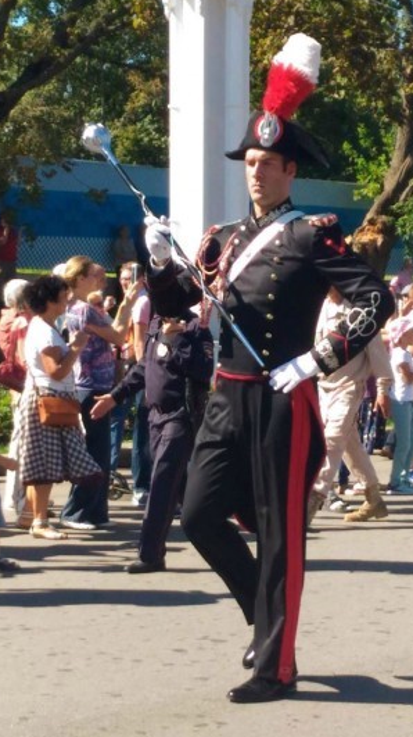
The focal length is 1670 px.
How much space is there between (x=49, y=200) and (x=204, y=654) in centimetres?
2207

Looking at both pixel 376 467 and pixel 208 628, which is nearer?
pixel 208 628

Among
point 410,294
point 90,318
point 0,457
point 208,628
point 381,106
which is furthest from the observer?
point 381,106

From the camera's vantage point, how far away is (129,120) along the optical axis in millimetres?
41753

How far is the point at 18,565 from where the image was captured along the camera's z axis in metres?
9.28

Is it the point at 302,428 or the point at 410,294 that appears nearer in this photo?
the point at 302,428

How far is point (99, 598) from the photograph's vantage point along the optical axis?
27.3 feet

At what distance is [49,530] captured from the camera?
1040 centimetres

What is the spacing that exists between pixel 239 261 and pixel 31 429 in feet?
13.9

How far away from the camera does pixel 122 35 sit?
28861mm

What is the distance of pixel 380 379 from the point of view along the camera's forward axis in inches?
447

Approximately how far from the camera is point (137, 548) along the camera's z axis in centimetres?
985

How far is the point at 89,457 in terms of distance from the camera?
1029 cm

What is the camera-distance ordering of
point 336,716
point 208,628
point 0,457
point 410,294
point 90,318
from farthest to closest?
point 410,294 > point 90,318 > point 0,457 > point 208,628 > point 336,716

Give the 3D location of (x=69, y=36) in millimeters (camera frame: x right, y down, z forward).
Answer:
(-1847, -4483, 22598)

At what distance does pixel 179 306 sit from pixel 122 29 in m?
17.8

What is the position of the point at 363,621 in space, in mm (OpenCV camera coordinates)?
(726, 1164, 7705)

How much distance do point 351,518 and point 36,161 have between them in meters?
12.8

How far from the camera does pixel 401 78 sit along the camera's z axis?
23.7 m

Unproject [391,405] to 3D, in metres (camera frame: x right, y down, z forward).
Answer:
(1.46, 0.30, 13.18)

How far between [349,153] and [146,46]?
8.29 metres

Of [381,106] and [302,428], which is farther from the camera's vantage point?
[381,106]

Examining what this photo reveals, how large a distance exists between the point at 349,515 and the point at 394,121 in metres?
15.8
